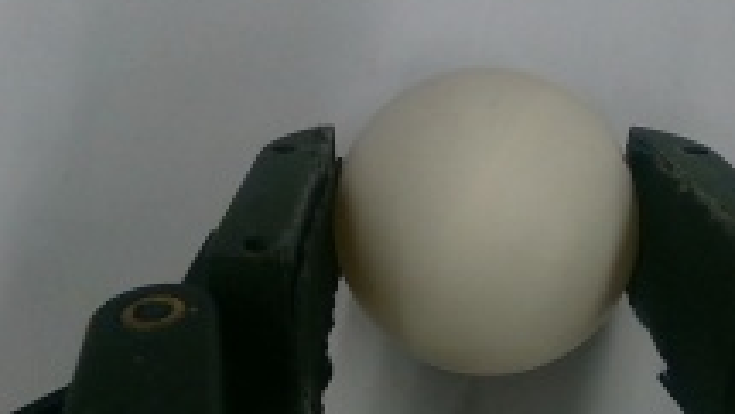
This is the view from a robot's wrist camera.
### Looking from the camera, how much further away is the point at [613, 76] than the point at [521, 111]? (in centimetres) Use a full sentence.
The depth gap between the point at [521, 111] and the farther point at [613, 76] is 3.9 centimetres.

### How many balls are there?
There is one ball.

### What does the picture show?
A smooth, cream-white ball sits between the dark jaws of a gripper over a pale, plain surface.

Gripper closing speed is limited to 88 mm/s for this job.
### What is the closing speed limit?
The closing speed limit is 88 mm/s.

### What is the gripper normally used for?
Grasping and holding objects

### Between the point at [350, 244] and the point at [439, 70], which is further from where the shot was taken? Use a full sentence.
Of the two, the point at [439, 70] and the point at [350, 244], the farther is the point at [439, 70].

